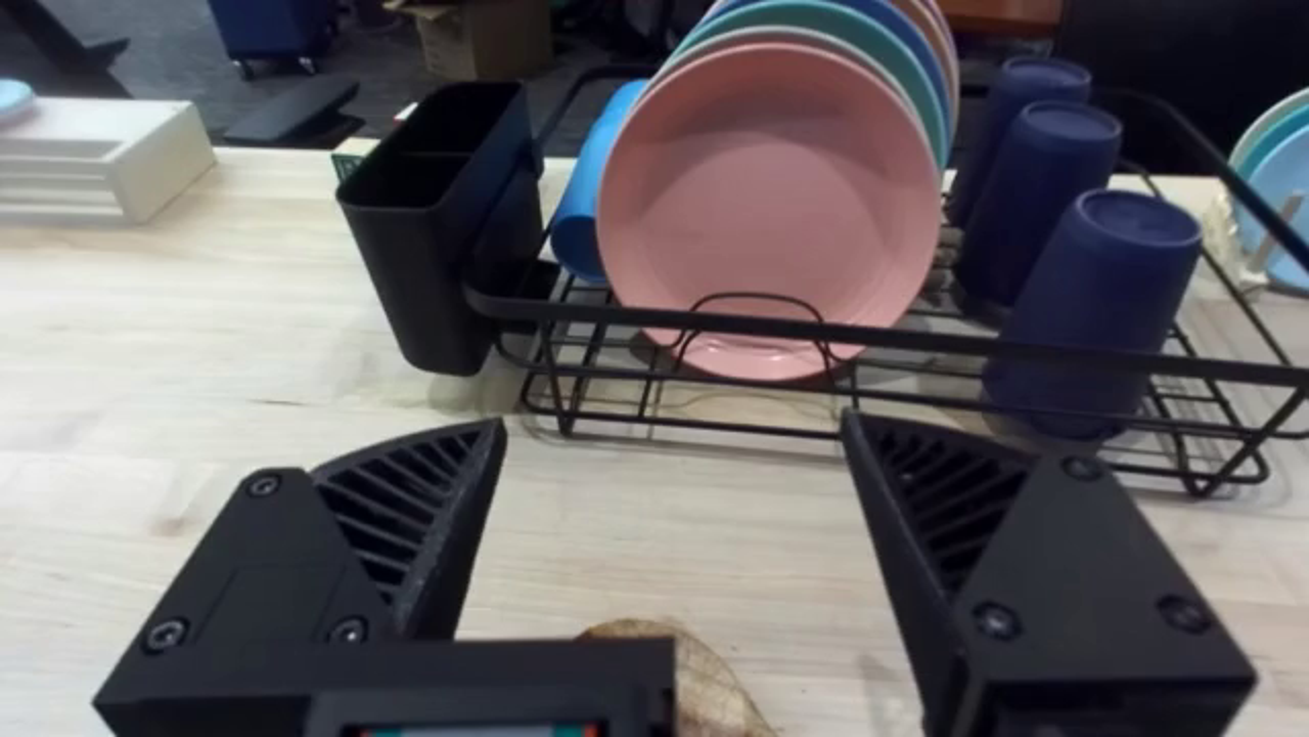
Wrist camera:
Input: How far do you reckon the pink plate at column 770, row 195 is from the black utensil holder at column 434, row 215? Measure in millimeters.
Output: From the pink plate at column 770, row 195 to the black utensil holder at column 434, row 215 it is 174 millimeters.
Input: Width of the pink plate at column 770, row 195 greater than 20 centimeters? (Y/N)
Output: N
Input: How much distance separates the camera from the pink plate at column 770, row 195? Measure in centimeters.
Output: The camera is separated from the pink plate at column 770, row 195 by 39.5 centimeters.
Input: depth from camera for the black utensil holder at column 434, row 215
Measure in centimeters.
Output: In this image, the depth of the black utensil holder at column 434, row 215 is roughly 31.7 centimeters.
